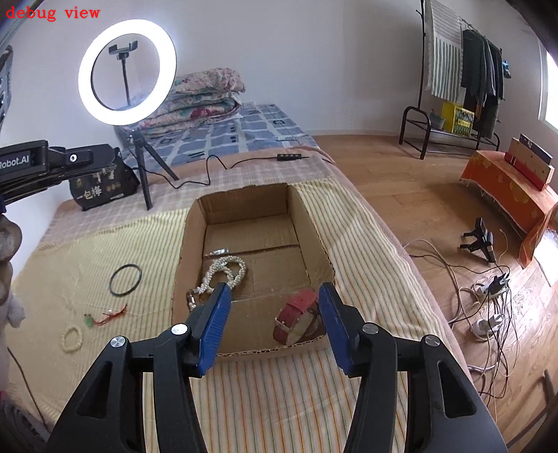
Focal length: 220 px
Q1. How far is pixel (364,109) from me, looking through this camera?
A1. 63.0 inches

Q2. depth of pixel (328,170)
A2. 20.5 inches

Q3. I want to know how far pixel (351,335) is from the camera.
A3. 2.8 inches

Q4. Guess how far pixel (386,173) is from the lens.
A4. 47.1 inches

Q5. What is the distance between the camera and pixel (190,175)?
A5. 21.9 inches

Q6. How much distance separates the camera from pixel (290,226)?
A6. 14.3 inches

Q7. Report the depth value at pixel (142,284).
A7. 11.4 inches

